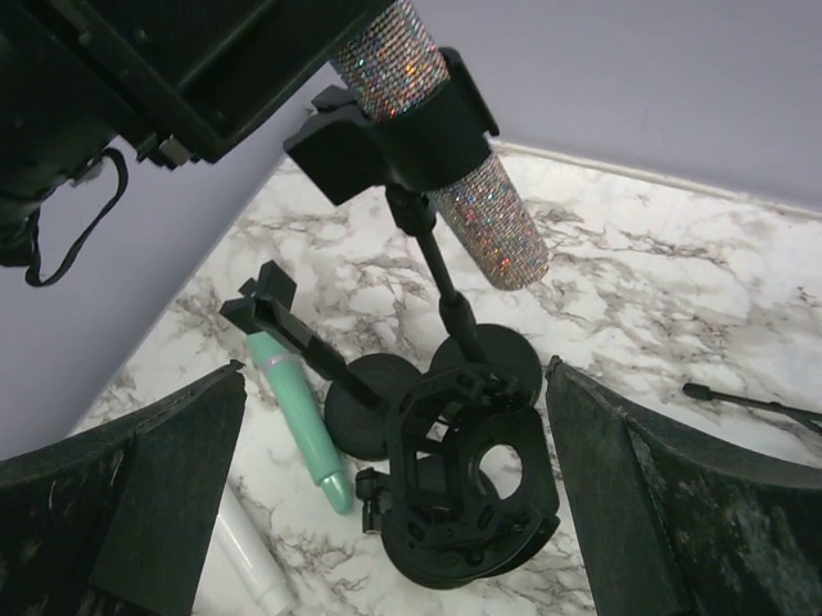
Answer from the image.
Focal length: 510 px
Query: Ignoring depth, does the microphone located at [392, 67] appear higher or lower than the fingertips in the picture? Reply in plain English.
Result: In the picture, the microphone located at [392, 67] appears higher than the fingertips.
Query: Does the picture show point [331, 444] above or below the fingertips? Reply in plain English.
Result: Point [331, 444] appears below the fingertips in the picture.
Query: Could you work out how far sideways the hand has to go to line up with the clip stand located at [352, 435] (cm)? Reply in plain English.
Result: 5.3 centimeters to the left or so.
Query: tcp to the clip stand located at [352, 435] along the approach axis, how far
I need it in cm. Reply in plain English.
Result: 14.3 centimeters ahead.
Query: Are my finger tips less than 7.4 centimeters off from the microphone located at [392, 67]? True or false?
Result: false
